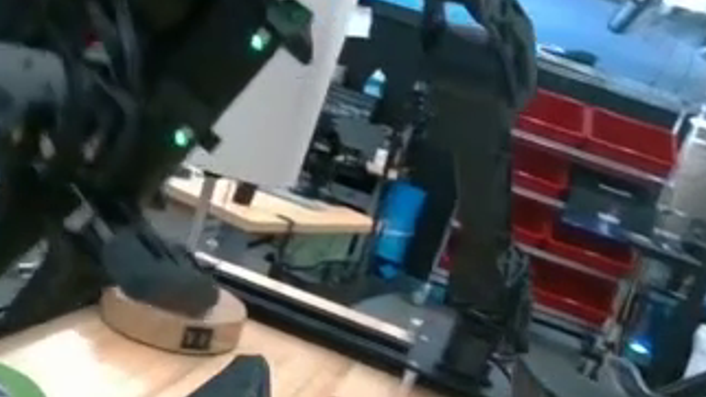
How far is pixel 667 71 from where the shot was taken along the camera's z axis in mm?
5186

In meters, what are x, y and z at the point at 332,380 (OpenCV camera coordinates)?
(-0.021, 0.179, 0.686)

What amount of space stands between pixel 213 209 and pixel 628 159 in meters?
3.196

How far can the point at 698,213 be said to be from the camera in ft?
14.574

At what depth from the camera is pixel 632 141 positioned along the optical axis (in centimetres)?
425.9

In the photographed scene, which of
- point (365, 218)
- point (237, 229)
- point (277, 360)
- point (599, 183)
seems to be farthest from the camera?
point (599, 183)

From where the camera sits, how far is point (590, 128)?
429.6cm

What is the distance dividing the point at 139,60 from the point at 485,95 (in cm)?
30.9

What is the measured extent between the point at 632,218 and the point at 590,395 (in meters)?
4.502

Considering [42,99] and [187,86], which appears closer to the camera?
[42,99]

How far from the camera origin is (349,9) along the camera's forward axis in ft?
2.072

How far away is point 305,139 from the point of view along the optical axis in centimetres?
65.1

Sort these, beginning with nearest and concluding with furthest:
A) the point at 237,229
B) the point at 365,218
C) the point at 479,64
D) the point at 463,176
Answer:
the point at 479,64 < the point at 463,176 < the point at 237,229 < the point at 365,218

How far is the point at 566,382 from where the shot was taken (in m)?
0.093

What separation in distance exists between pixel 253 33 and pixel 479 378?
53.2 centimetres

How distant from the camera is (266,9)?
13.76 inches

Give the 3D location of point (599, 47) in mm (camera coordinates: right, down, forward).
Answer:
(1779, -1082, 5303)

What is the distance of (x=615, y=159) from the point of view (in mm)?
4253

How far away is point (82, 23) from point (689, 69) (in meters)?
5.488

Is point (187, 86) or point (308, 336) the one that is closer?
point (187, 86)

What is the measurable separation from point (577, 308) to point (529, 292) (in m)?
3.824

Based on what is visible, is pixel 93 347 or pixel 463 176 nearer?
pixel 93 347

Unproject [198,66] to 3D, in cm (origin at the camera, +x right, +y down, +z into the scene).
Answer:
(-7.3, -6.1, 34.0)
